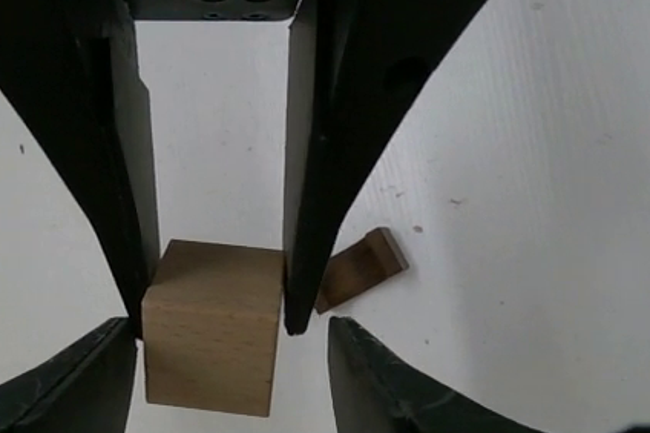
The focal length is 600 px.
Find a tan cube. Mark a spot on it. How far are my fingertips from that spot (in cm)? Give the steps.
Where the fingertips would meet: at (227, 330), depth: about 14.9 cm
Tan cube: at (210, 309), depth: about 13.1 cm
Ahead = object depth - fingertip depth = 13.1 - 14.9 = -1.8 cm
Right of the fingertips: about -0.3 cm
Down from the fingertips: about -0.7 cm
Straight-line distance = sqrt(ahead^2 + right^2 + down^2) = sqrt((-1.8)^2 + (-0.3)^2 + (-0.7)^2) = 2.0 cm
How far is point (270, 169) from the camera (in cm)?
41.0
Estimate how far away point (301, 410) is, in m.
0.412
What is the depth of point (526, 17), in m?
0.346
